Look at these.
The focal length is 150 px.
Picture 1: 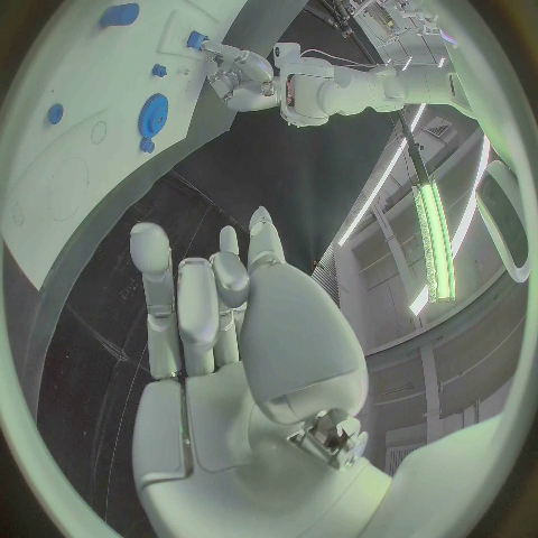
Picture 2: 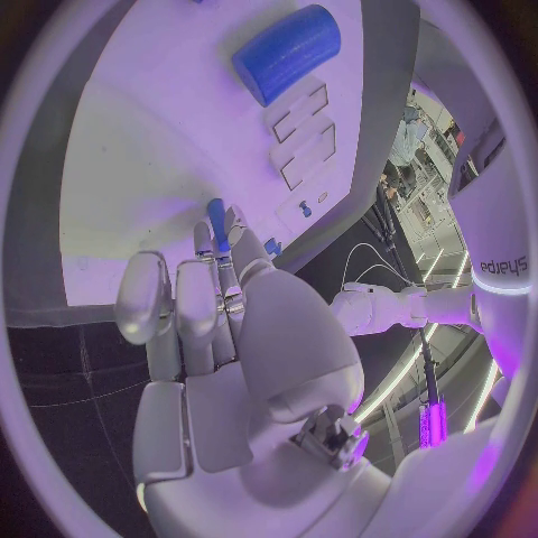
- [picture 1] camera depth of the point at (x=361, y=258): 273.2 cm
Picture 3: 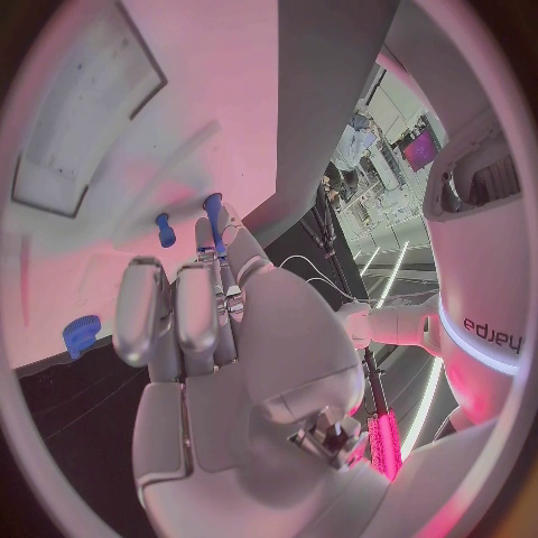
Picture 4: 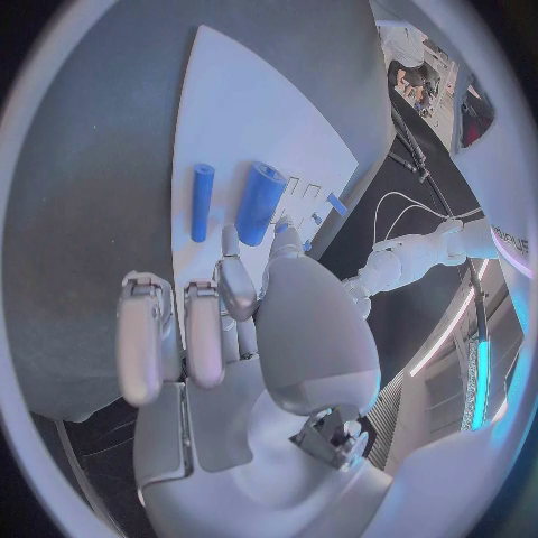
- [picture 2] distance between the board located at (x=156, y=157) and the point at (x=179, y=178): 2.5 cm
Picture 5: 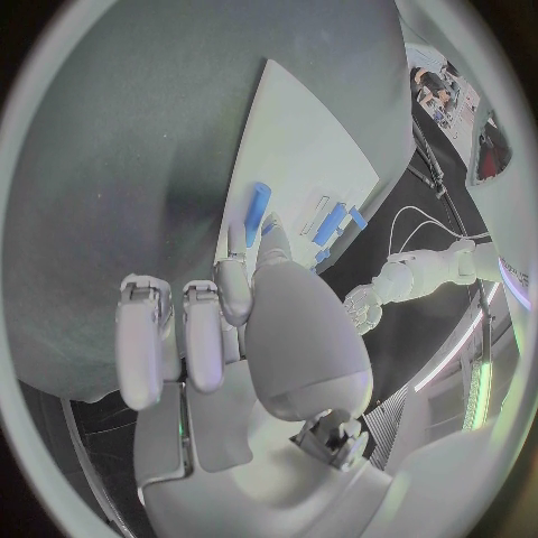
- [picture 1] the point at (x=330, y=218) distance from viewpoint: 109.8 cm
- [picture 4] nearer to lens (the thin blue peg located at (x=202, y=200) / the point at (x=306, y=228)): The thin blue peg located at (x=202, y=200)
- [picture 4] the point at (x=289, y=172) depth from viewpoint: 16.3 cm
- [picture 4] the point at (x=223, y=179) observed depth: 11.4 cm
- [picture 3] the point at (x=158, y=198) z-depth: 9.2 cm
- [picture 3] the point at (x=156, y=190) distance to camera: 8.6 cm
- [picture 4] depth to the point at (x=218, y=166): 10.2 cm
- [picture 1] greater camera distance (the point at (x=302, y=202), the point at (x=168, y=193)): The point at (x=302, y=202)
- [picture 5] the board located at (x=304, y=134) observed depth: 10.4 cm
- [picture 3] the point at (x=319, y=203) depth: 65.7 cm
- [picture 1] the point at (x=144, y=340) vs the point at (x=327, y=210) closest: The point at (x=144, y=340)
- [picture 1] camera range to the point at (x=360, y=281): 240.5 cm
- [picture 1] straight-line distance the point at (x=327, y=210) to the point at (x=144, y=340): 131.9 cm
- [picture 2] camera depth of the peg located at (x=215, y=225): 12.5 cm
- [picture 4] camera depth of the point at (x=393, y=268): 30.6 cm
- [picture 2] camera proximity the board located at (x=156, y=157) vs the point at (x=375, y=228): The board located at (x=156, y=157)
